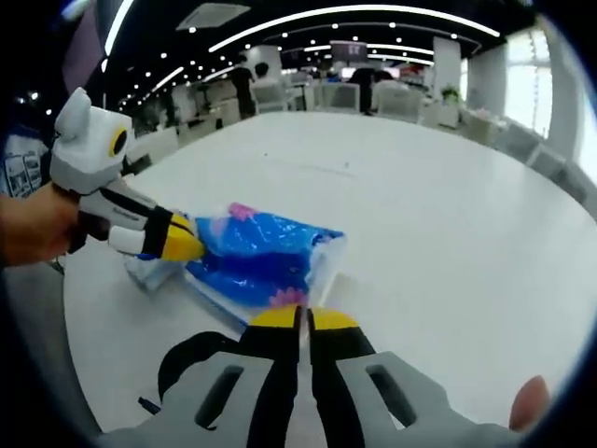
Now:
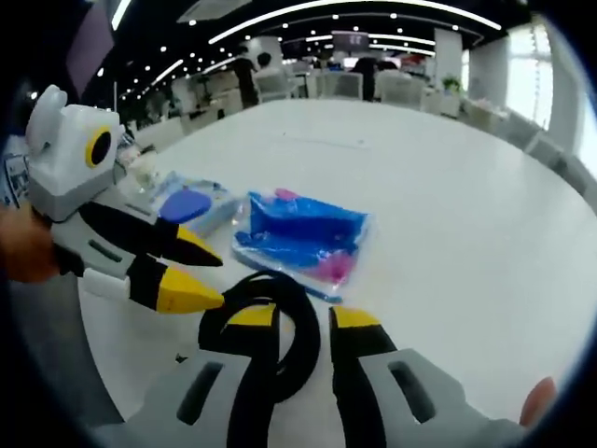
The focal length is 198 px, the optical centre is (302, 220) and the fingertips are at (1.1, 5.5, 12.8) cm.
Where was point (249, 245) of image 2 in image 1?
[200, 278]
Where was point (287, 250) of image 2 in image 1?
[240, 282]
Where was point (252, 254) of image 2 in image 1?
[203, 288]
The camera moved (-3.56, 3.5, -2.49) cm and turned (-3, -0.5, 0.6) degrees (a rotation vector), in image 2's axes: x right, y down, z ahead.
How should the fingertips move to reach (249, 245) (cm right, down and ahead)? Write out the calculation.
In image 1: (200, 278)
Lens distortion: too large to triangulate
Estimated depth ~ 19.8 cm
Right of the camera ~ -5.5 cm
Down from the camera ~ 2.7 cm
Offset = (right, down, depth) - fingertips = (-5.5, 2.7, 19.8) - (1.1, 5.5, 12.8) = (-6.6, -2.8, 7.0) cm
Between the fingers? no
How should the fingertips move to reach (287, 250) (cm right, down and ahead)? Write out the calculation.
In image 1: (240, 282)
Lens distortion: too large to triangulate
Estimated depth ~ 18.6 cm
Right of the camera = (x - centre x) * depth / focal length = (287 - 302) * 18.6 / 198 = -1.4 cm
Down from the camera = (y - centre y) * depth / focal length = (250 - 220) * 18.6 / 198 = 2.8 cm
Offset = (right, down, depth) - fingertips = (-1.4, 2.8, 18.6) - (1.1, 5.5, 12.8) = (-2.5, -2.7, 5.8) cm
Between the fingers? no
